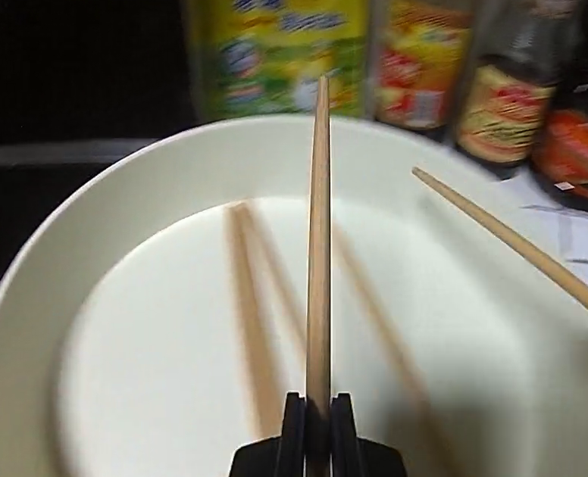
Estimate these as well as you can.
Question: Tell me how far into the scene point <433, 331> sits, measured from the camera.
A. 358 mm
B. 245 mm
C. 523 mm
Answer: B

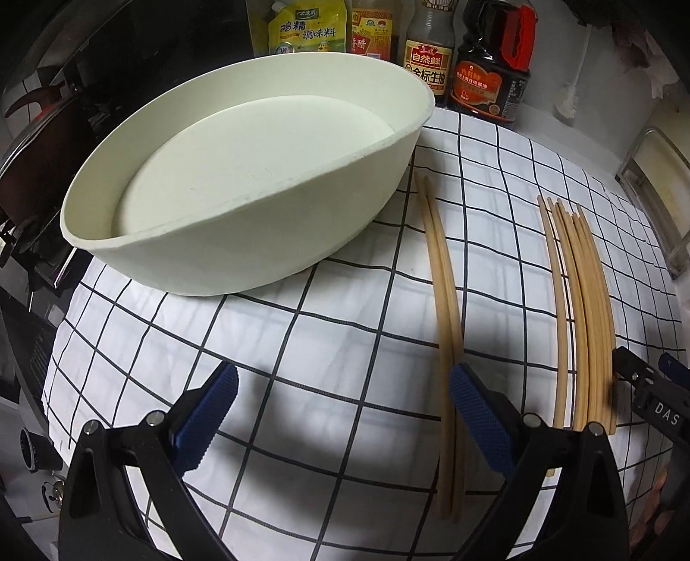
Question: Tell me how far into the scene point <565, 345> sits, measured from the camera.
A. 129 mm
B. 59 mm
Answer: A

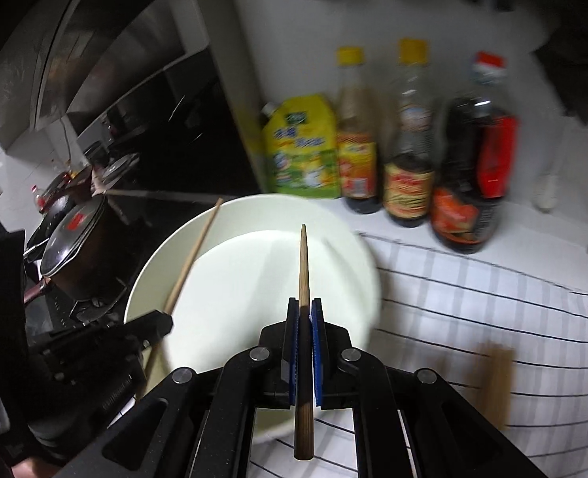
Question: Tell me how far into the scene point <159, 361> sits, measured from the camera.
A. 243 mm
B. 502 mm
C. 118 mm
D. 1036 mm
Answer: A

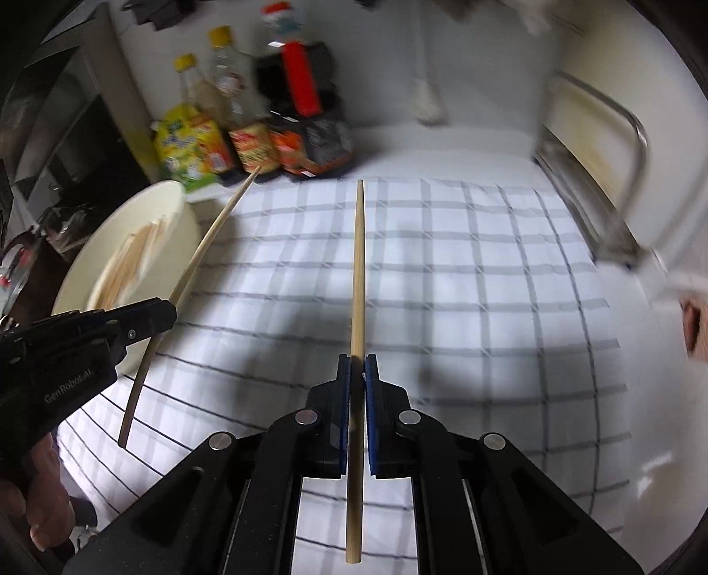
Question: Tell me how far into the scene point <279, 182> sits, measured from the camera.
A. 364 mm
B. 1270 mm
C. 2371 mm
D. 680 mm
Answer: A

